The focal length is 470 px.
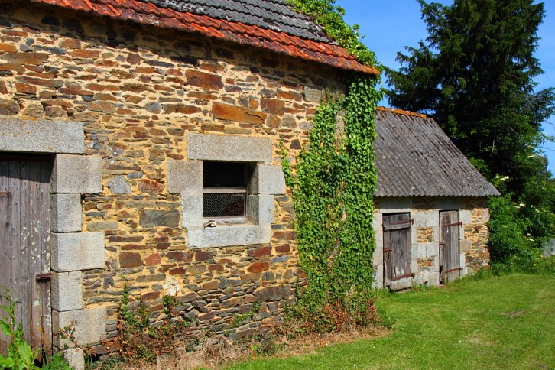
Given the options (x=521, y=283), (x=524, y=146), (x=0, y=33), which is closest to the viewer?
(x=0, y=33)

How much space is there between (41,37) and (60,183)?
58.6 inches

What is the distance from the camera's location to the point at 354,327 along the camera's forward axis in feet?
22.9

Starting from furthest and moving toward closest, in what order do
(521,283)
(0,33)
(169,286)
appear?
1. (521,283)
2. (169,286)
3. (0,33)

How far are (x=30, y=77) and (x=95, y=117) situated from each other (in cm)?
70

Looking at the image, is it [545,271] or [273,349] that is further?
[545,271]

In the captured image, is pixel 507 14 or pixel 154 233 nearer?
pixel 154 233

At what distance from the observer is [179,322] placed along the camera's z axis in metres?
5.66

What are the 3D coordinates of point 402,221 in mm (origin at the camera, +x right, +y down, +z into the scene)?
(2937, 855, 11005)

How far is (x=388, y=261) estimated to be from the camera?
10702mm

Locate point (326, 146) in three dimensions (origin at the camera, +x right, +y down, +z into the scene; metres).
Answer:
(0.71, -0.56, 6.89)

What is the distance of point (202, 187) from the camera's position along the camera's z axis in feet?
19.5

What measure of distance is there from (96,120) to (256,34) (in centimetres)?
232

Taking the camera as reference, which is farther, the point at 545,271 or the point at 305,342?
the point at 545,271

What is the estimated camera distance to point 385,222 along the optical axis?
35.0ft

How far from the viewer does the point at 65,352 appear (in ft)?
16.2

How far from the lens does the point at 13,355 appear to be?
3928mm

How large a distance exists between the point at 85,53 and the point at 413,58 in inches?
721

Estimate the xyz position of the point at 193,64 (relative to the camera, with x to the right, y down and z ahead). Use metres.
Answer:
(-1.01, -1.46, 5.82)

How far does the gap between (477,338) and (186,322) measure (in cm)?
444

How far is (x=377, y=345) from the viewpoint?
6522 mm

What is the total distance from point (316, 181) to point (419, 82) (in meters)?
15.3

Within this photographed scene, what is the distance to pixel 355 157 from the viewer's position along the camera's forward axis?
281 inches
